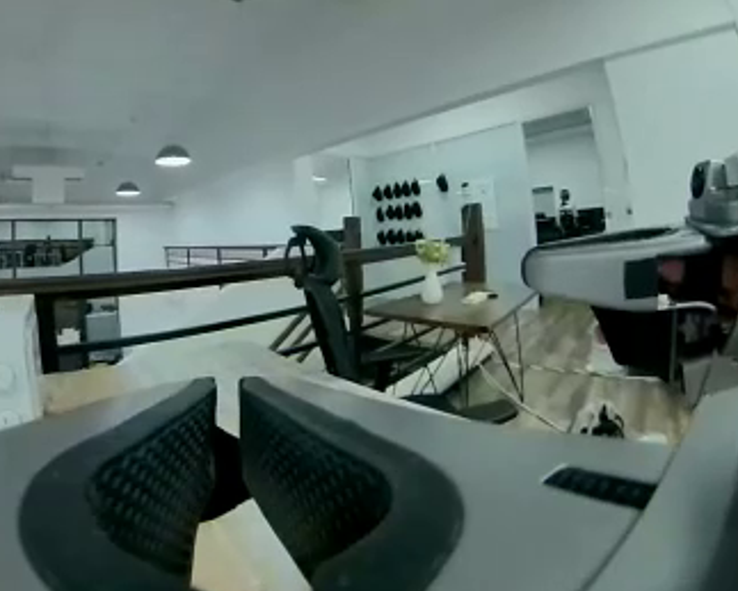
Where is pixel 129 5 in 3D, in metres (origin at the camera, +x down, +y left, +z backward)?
(-2.603, 1.950, -1.847)

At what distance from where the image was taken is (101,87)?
2.760 m

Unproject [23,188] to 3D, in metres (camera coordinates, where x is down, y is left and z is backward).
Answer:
(-1.651, 5.929, -3.802)

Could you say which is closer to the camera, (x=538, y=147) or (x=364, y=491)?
(x=364, y=491)

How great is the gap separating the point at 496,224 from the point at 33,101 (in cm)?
628.6

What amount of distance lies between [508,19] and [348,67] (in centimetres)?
166.4

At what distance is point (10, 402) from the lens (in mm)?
323

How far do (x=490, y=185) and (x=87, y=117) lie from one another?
566.0 centimetres

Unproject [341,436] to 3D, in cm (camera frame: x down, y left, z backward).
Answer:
(3.3, 0.5, -8.4)

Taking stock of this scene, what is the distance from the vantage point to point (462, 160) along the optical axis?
4.769 metres

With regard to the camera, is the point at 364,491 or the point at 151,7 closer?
the point at 364,491

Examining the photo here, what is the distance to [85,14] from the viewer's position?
66.63 inches

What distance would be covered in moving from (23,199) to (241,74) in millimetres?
4922

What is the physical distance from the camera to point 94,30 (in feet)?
6.310

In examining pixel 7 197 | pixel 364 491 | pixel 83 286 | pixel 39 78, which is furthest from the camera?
pixel 7 197

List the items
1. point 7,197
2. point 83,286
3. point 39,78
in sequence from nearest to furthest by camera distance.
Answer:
point 83,286 < point 39,78 < point 7,197

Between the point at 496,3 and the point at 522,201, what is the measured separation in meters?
2.504

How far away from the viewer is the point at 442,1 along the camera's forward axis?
259.0 centimetres

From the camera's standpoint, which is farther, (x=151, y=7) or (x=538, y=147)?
(x=538, y=147)

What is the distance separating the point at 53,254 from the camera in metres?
4.668

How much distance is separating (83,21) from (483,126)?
4.911 m

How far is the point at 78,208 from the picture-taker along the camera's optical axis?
16.190 feet

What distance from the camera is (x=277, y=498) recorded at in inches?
3.75
